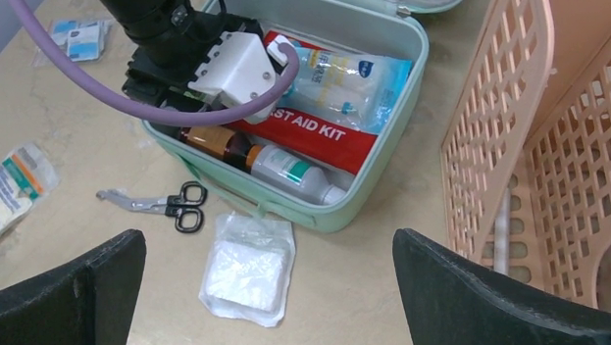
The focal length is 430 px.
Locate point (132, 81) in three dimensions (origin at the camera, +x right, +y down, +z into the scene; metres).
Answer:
(-0.163, -0.085, 0.394)

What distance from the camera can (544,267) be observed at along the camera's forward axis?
1.327 ft

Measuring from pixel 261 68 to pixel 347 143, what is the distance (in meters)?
0.148

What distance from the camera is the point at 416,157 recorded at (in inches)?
18.73

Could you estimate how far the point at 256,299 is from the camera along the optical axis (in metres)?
0.425

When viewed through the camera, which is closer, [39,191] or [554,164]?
[554,164]

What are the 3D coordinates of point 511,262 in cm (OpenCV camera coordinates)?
(19.6, 8.6, 41.6)

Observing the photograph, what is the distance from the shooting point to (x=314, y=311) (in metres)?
0.430

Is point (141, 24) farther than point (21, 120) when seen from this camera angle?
No

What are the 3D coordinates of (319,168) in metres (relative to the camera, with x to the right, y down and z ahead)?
(0.014, -0.004, 0.475)

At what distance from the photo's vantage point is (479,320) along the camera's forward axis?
0.091m

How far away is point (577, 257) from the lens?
13.59 inches

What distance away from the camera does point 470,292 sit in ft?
0.310

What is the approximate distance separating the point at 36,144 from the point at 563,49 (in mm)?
602

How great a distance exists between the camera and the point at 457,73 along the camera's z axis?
508 mm

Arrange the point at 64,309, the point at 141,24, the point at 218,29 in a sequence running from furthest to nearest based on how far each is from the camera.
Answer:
the point at 218,29 > the point at 141,24 > the point at 64,309

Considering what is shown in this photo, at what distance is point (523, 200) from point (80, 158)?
1.713 feet

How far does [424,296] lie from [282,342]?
0.335m

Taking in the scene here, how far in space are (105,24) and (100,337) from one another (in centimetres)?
61.0

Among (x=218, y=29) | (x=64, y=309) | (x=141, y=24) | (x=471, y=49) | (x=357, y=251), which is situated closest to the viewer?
(x=64, y=309)

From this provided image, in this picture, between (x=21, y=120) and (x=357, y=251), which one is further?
(x=21, y=120)

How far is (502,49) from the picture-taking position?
266mm

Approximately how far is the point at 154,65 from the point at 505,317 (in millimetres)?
361
